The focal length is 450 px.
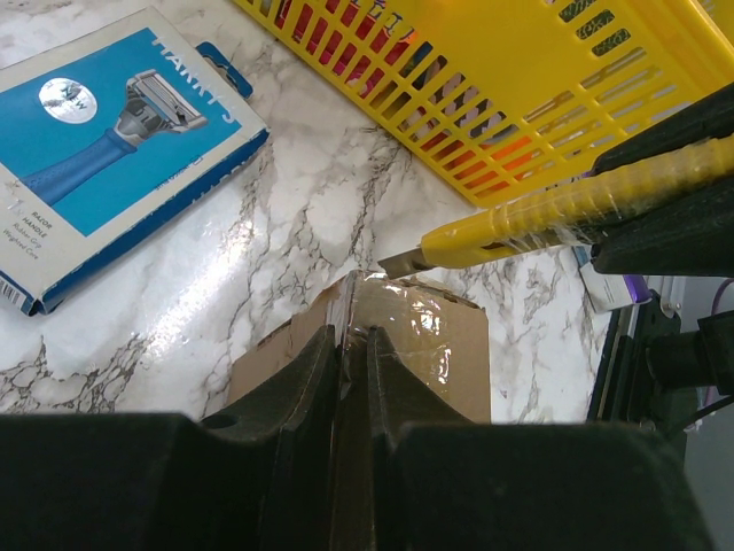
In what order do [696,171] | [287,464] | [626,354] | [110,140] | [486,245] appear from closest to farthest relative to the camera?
[287,464] → [696,171] → [486,245] → [110,140] → [626,354]

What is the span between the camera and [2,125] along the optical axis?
249 mm

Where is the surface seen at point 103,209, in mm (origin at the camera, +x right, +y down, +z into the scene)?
(-157, -42, 263)

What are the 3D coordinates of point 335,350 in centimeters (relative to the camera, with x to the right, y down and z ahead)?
(-1.1, 2.1, 13.8)

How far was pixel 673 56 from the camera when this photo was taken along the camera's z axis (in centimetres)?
25.9

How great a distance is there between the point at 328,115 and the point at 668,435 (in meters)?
0.513

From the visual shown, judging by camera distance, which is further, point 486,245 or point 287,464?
point 486,245

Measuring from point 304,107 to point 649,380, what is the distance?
48.5 centimetres

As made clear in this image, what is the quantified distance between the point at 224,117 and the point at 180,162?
0.050 meters

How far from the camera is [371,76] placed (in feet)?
1.248

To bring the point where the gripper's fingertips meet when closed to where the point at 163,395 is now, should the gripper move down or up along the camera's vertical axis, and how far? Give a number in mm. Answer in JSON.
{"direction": "down", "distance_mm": 52}

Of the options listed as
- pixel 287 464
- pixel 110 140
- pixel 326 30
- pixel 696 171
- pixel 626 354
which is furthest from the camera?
pixel 626 354

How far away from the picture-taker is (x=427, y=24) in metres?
0.316

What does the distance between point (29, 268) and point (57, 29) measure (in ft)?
0.610

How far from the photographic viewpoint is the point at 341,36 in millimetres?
364

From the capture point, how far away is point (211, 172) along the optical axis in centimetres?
30.4

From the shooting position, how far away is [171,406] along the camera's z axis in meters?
0.277

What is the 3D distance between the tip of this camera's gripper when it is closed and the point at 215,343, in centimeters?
18.2

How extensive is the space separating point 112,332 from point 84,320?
17 mm

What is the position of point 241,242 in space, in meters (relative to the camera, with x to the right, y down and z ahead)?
(-0.095, -0.028, 0.330)

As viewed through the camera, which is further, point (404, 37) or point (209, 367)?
point (404, 37)

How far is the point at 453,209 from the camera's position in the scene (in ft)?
1.481

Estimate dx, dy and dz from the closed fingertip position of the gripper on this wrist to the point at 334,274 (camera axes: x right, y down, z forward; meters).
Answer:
(-0.022, -0.024, 0.212)

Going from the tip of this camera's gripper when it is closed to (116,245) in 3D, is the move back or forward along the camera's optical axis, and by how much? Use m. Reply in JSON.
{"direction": "forward", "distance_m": 0.115}

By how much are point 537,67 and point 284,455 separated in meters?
0.323

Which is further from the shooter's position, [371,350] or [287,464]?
[371,350]

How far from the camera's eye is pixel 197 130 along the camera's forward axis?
1.012 ft
